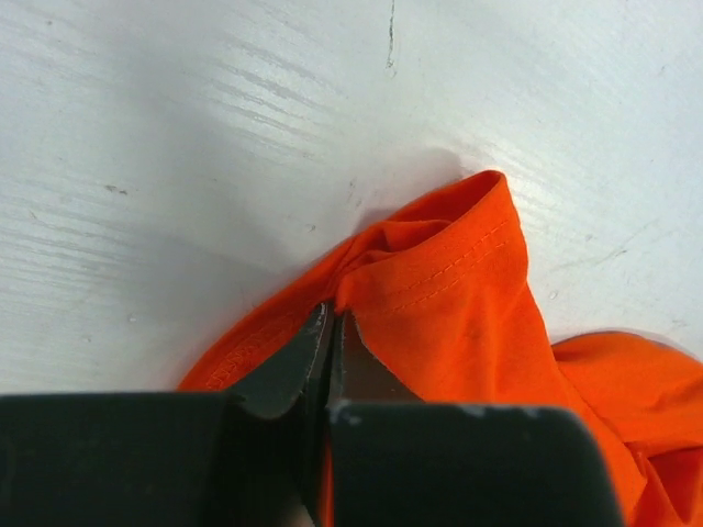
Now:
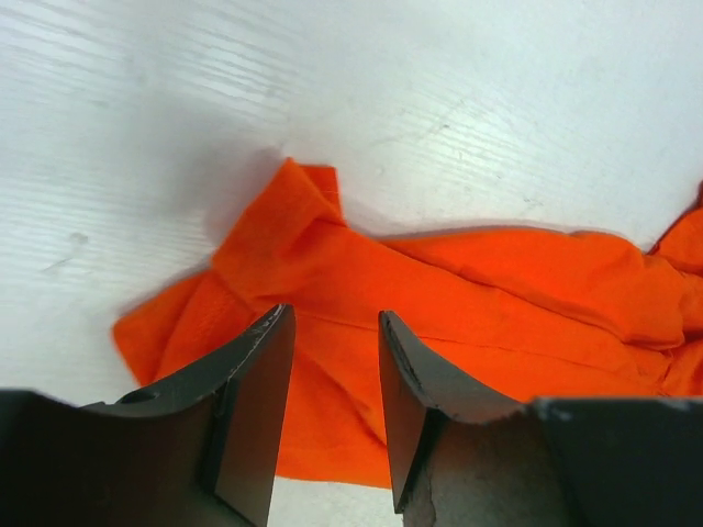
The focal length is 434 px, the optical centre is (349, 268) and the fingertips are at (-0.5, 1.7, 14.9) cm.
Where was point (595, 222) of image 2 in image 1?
out of view
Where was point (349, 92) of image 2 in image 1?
[548, 219]
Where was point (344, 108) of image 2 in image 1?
[540, 233]
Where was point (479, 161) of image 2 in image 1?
[643, 285]
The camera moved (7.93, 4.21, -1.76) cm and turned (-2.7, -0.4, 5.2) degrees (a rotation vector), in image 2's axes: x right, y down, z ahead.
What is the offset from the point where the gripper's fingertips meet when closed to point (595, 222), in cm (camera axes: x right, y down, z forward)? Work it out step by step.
Match in image 1: out of view, so can't triangulate
Depth by eye ≈ 28.8 cm
Right of the camera ≈ 16.6 cm
Down from the camera ≈ -3.1 cm
Offset = (right, down, depth) − fingertips = (16.6, -3.1, 28.8) − (-0.5, 1.7, 14.9) = (17.1, -4.8, 13.9) cm
Between the fingers? no
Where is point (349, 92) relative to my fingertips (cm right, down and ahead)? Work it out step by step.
Match in image 1: (548, 219)
Lens distortion: small
With the camera's turn undone = (548, 219) rotated by (2.7, 0.4, -5.2) degrees = (547, 180)
Parallax in x = 547 − 349 = 198 px
Pixels from centre = 547 − 349 = 198 px
Depth = (focal length × move right − pixels from centre × move ahead) ÷ parallax = (434 × 7.93 − 198 × (-1.76)) ÷ 198 = (3441.62 − (-348.48)) ÷ 198 = 3790.1 ÷ 198 = 19.1 cm
Right of the camera = (x − centre x) × depth ÷ focal length = (349 − 349) × 19.1 ÷ 434 = 0.0 cm
Down from the camera = (y − centre y) × depth ÷ focal length = (92 − 268) × 19.1 ÷ 434 = -7.7 cm
Offset = (right, down, depth) − fingertips = (0.0, -7.7, 19.1) − (-0.5, 1.7, 14.9) = (0.5, -9.4, 4.2) cm
Between the fingers? no
